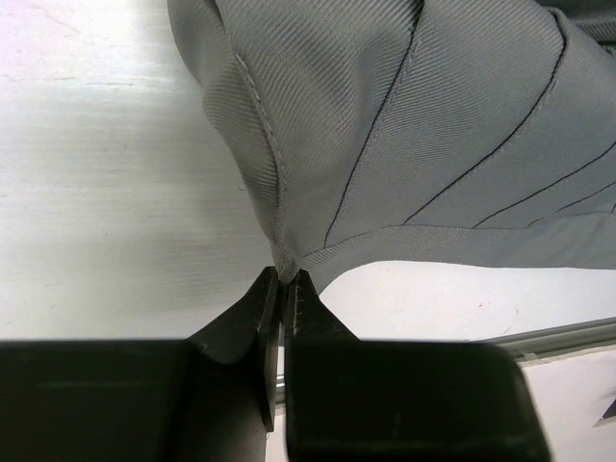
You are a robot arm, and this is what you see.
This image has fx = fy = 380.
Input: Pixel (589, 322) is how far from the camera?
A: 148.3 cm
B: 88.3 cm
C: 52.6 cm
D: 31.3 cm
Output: D
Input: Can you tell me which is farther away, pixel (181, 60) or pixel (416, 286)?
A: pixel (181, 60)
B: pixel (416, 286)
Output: B
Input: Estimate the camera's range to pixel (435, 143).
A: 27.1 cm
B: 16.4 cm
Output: B
